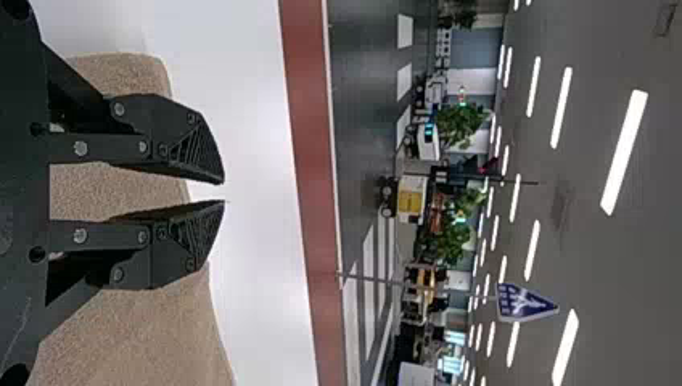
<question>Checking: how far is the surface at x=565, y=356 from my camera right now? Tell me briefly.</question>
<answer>Along the camera's viewing axis, the surface at x=565, y=356 is 4.405 meters out.</answer>
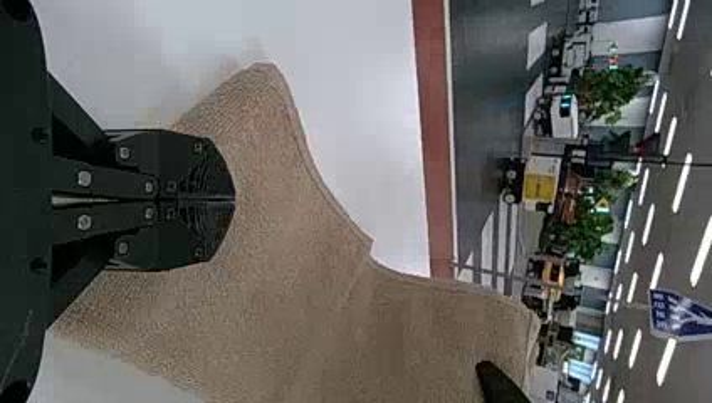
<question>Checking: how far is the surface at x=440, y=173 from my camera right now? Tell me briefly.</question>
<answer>Along the camera's viewing axis, the surface at x=440, y=173 is 2.998 meters out.</answer>
